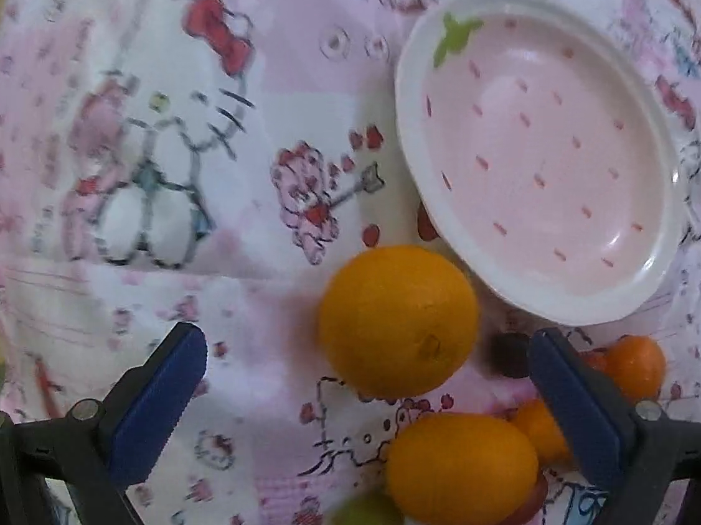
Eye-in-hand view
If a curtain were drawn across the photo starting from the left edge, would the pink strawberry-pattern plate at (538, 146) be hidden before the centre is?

no

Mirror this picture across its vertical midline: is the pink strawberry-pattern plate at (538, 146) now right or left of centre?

left

